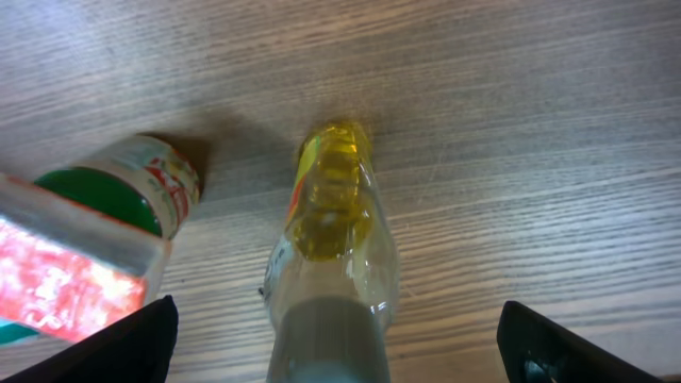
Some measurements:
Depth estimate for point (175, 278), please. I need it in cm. 26.9 centimetres or so.
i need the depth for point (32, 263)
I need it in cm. 12.7 centimetres or so.
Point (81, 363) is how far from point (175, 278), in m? approx 0.227 metres
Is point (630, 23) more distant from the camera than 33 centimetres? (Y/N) N
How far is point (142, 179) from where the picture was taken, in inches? That's 6.9 inches.
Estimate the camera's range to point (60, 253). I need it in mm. 125 millimetres from the camera.
